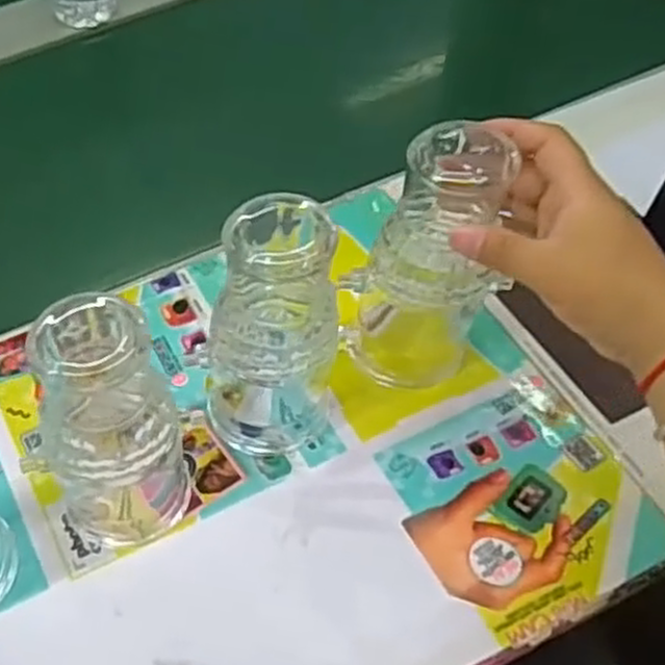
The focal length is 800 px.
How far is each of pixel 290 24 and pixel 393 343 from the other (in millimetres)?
585

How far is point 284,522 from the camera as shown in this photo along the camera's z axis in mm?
485

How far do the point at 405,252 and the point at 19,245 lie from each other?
0.529m

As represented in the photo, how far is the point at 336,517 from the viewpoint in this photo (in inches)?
19.28

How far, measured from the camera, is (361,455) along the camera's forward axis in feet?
1.694

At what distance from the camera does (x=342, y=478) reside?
0.505 meters

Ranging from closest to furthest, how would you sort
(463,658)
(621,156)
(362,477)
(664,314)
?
(664,314) → (463,658) → (362,477) → (621,156)

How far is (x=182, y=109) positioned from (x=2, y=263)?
0.950 ft

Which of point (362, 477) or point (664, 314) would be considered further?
point (362, 477)

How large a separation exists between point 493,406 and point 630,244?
167mm

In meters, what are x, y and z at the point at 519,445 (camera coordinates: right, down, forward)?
(0.113, 0.074, 0.534)

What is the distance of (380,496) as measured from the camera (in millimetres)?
500

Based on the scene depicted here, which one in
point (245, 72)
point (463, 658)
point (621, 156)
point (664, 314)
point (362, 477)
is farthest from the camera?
point (245, 72)

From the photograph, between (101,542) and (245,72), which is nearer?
(101,542)

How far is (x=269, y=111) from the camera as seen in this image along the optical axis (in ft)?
3.298

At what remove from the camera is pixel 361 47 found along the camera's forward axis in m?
1.022

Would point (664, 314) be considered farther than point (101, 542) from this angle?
No

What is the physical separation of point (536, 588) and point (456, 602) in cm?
4.7

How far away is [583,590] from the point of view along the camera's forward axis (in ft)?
1.588

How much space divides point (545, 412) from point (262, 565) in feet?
0.692

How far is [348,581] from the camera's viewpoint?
0.470m

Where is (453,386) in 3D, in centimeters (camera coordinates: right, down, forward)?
(7.5, 3.8, 56.0)

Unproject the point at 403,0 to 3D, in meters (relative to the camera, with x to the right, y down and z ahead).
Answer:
(0.074, -0.395, 1.013)
